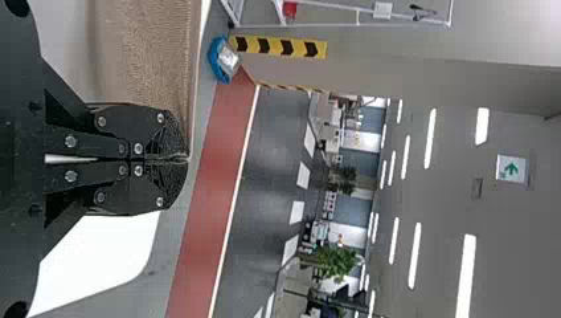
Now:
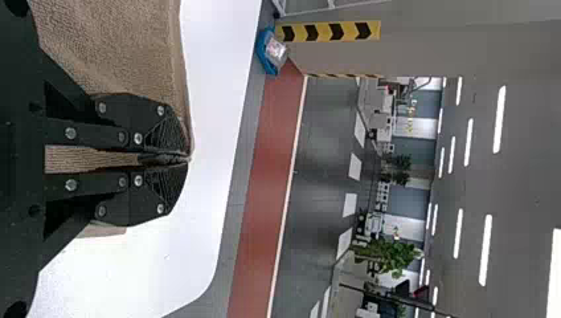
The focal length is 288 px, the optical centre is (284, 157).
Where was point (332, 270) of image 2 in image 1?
[277, 276]
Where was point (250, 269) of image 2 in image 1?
[192, 274]
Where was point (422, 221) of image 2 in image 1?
[364, 230]
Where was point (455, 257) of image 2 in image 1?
[391, 263]
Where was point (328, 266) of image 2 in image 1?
[273, 272]
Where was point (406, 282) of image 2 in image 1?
[346, 287]
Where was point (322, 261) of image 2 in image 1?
[267, 267]
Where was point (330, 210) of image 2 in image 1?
[277, 216]
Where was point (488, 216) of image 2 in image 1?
[418, 224]
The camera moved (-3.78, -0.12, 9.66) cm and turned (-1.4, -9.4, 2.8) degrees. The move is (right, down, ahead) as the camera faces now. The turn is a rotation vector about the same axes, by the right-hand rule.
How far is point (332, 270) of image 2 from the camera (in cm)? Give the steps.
Same point in image 1: (277, 276)
Lens distortion: small
Corrected for the turn = (277, 276) rotated by (1.4, 9.4, -2.8) degrees = (330, 268)
Shift in x = 330 - 332 = -2 px, too small to triangulate
Estimated depth ~ 608.3 cm
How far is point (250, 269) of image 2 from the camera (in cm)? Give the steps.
Same point in image 1: (192, 274)
Lens distortion: small
Corrected for the turn = (192, 274) rotated by (1.4, 9.4, -2.8) degrees = (248, 265)
Shift in y = 265 - 269 = -4 px, too small to triangulate
Estimated depth ~ 249.1 cm
